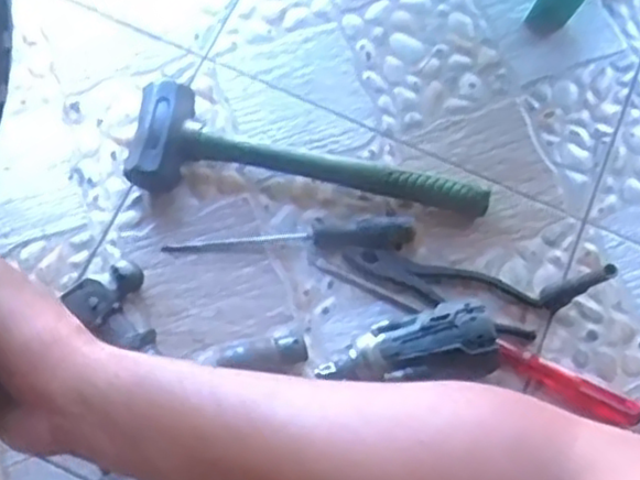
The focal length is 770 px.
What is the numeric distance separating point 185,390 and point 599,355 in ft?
1.519

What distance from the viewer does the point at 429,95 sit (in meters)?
0.770

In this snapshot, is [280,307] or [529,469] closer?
[529,469]

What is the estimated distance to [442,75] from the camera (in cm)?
78.1

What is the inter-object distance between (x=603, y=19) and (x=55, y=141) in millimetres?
573

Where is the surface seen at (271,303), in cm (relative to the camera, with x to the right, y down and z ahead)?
(-4.4, 5.7, 69.4)

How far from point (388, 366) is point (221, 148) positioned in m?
0.252

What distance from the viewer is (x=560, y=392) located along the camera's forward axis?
679 millimetres

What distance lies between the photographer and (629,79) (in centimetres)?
79.8

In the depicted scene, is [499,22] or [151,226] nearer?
[151,226]

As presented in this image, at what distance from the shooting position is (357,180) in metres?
0.718

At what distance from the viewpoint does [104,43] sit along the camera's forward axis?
2.532 feet

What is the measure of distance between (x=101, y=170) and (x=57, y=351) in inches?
15.11

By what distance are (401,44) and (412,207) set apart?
0.598ft

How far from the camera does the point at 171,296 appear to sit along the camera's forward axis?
0.689 metres

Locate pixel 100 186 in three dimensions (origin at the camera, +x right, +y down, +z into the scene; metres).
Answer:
(-0.205, -0.050, 0.712)

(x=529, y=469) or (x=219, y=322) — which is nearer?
(x=529, y=469)

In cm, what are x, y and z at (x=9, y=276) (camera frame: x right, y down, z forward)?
(-15.3, 1.8, 37.4)

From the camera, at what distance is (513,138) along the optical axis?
76.1 cm

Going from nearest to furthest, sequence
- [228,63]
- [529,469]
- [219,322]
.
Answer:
[529,469] < [219,322] < [228,63]

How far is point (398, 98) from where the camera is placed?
0.764 metres

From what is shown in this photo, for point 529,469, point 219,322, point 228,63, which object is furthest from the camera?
point 228,63

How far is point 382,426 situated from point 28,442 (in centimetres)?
17.5
